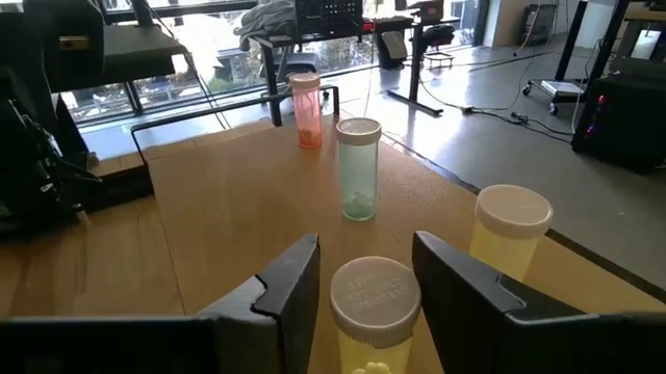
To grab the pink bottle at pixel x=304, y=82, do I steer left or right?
left
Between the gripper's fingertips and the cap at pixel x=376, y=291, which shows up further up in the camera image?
the gripper's fingertips
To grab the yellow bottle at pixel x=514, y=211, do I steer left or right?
right
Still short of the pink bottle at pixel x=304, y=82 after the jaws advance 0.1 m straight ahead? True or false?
true
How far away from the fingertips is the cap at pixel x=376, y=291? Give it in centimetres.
1.9 cm
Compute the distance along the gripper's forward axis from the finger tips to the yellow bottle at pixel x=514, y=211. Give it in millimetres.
18 mm
